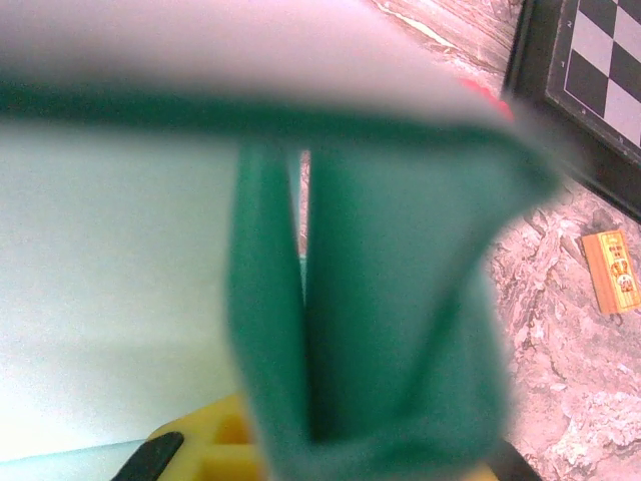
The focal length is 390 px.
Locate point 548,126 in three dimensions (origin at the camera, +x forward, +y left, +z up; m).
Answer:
(0.279, -0.163, 0.082)

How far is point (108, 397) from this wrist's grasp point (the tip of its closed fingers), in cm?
11.9

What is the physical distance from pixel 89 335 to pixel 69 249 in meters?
0.04

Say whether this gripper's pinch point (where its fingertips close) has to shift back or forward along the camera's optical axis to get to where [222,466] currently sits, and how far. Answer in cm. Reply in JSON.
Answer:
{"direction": "back", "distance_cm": 3.4}

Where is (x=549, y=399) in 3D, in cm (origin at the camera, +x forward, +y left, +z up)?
(25.9, -15.2, -10.6)

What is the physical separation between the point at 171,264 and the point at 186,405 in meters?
0.06

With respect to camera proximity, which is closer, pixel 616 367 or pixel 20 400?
pixel 20 400

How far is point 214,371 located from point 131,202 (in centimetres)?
8.7

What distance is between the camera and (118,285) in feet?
0.57

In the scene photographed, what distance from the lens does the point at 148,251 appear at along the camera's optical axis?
7.08 inches

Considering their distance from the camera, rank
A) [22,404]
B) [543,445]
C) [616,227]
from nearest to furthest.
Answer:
[22,404] < [543,445] < [616,227]

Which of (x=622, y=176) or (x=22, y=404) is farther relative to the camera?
(x=622, y=176)

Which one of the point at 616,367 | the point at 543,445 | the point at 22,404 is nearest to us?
the point at 22,404

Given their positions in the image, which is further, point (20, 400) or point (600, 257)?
point (600, 257)

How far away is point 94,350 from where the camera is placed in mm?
165

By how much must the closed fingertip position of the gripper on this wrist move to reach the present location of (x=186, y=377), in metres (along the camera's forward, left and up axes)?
(0.084, 0.063, -0.027)

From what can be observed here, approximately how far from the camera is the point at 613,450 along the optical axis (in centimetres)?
27.1

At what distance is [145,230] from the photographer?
180mm

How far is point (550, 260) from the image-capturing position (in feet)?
0.94

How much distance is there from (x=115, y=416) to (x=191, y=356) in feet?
0.12

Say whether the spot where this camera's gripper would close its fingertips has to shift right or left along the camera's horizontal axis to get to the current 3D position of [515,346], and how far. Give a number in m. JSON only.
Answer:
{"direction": "right", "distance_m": 0.126}

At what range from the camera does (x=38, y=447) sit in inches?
5.98

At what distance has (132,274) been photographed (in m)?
0.18

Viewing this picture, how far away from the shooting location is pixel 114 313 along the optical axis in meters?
0.17

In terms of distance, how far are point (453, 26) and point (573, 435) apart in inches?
11.97

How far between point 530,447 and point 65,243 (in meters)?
0.29

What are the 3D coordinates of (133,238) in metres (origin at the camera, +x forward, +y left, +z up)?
(0.178, 0.086, 0.001)
